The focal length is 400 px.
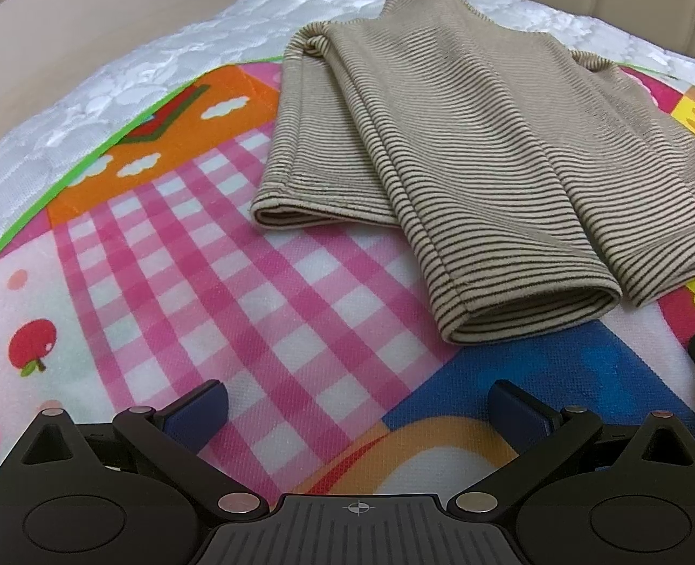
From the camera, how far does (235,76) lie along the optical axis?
304 millimetres

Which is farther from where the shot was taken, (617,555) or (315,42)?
(315,42)

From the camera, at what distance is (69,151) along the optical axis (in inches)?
10.95

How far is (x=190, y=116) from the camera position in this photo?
26.9 cm

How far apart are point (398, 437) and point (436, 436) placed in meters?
0.014

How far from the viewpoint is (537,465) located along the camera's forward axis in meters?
0.068

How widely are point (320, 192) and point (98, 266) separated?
123 mm

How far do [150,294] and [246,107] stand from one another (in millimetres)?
167

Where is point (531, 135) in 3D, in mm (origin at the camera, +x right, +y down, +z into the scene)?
(105, -85, 204)

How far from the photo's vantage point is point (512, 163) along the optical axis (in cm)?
20.5

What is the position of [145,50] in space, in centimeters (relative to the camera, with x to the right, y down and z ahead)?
(-26.2, -29.9, 41.2)

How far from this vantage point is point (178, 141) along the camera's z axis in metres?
0.250

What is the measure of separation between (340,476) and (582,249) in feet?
0.482

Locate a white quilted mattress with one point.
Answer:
[60, 110]

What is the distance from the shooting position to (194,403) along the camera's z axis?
0.371ft

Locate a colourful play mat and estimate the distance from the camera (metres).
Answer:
(184, 277), 0.182 metres

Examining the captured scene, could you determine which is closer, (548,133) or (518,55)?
(548,133)

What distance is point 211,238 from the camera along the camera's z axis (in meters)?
0.197

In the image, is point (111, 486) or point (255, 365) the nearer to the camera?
point (111, 486)
